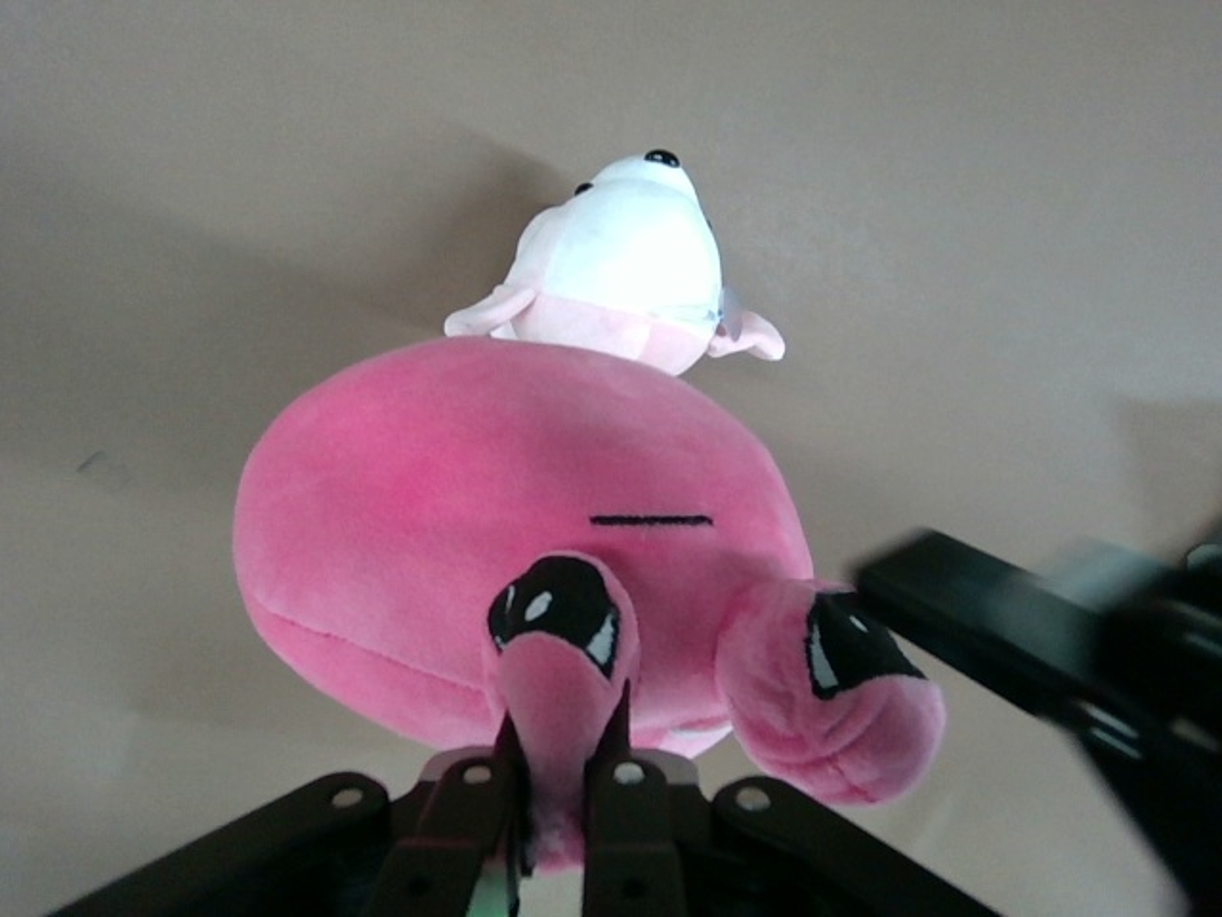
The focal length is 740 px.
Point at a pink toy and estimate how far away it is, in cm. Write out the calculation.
Location: (485, 526)
Edges: (318, 388), (839, 801)
Span in pixels = sqrt((839 - 318)^2 + (801 - 388)^2) = 665 px
Real span ≈ 17.3 cm
Distance = focal length * real span / span in pixels = 740 * 17.3 / 665 = 19.3 cm
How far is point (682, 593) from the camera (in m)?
0.180
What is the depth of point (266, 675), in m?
0.512
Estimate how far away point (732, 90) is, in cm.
44.9
